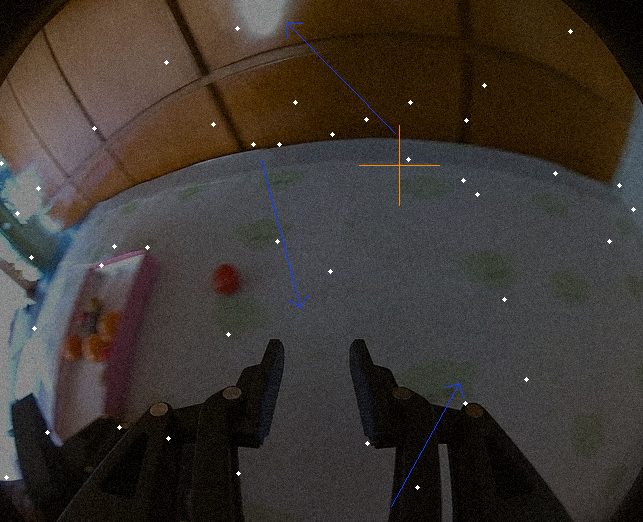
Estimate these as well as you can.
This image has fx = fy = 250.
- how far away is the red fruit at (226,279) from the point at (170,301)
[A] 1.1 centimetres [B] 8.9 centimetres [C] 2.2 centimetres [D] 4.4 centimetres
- B
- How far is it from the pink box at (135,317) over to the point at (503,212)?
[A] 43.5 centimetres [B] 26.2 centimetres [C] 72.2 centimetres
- A
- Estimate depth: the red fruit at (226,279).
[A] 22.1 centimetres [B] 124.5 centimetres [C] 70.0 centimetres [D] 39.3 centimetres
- A
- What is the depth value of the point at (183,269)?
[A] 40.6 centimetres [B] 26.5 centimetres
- B
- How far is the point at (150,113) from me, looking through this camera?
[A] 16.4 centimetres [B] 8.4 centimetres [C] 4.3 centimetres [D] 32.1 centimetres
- D
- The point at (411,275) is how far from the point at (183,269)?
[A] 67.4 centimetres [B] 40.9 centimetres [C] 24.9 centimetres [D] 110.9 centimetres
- C
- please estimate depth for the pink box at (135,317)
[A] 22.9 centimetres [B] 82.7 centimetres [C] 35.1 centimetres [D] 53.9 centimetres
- A
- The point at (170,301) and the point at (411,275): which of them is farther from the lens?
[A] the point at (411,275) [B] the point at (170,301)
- B
